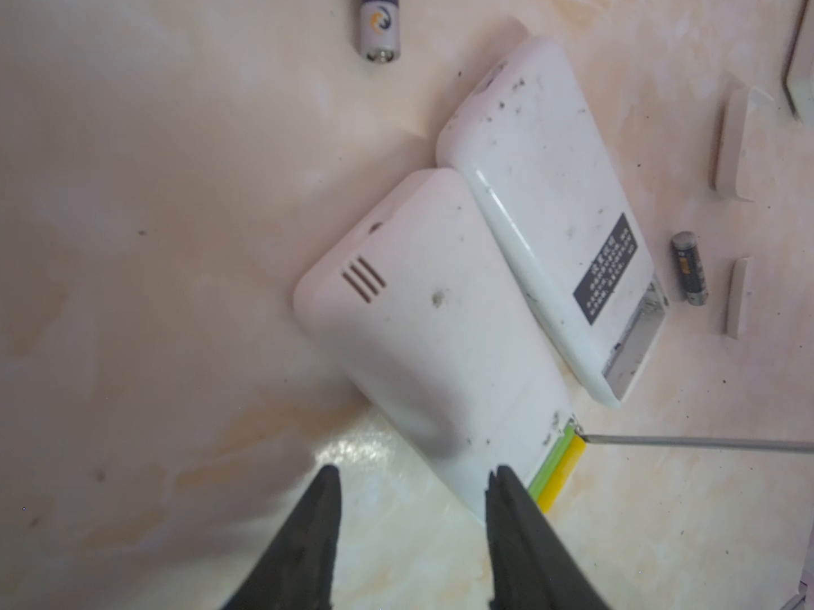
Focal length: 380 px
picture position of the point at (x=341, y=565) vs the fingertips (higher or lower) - Lower
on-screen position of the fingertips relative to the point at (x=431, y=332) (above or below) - Below
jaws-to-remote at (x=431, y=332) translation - Right 0.5 cm, up 3.3 cm, forward 1.7 cm
